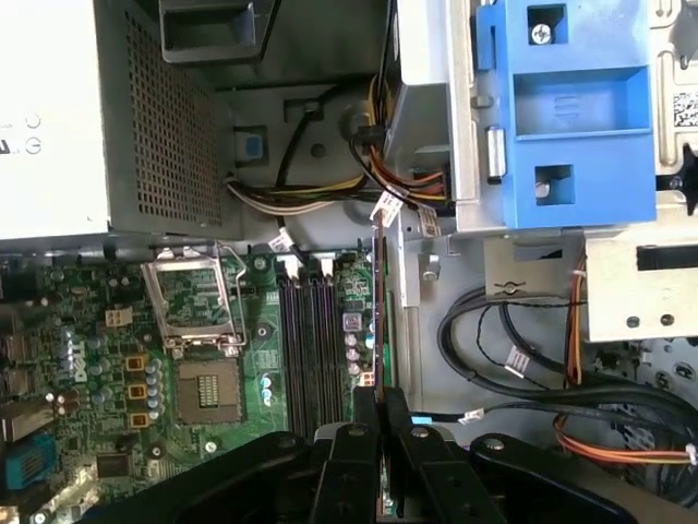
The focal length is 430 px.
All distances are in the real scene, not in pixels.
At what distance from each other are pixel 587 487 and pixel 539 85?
10.2 cm

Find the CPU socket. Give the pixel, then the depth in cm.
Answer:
(207, 388), 27.7 cm

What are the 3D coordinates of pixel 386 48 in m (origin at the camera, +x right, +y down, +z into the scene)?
(0.015, -0.091, 0.179)

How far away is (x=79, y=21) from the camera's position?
129mm

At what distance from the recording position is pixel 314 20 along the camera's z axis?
7.39 inches

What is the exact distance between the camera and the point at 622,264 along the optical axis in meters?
0.126

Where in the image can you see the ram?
(380,317)

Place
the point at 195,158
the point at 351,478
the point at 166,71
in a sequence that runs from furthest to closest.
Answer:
the point at 195,158, the point at 166,71, the point at 351,478

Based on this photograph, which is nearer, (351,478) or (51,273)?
(351,478)

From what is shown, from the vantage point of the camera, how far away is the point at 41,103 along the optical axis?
0.130m

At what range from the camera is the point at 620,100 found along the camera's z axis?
120 millimetres

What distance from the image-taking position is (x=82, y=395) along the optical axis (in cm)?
27.9

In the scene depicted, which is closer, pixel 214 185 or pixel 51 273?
pixel 214 185

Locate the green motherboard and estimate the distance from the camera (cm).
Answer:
(98, 328), 27.1 cm

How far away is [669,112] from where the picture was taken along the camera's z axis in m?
0.125

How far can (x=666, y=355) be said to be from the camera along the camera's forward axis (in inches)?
9.33

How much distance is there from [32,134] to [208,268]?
131 millimetres

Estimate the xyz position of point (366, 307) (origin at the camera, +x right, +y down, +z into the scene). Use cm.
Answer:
(1.1, 2.5, 27.3)

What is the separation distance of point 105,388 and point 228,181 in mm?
157

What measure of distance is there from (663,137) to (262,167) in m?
0.217
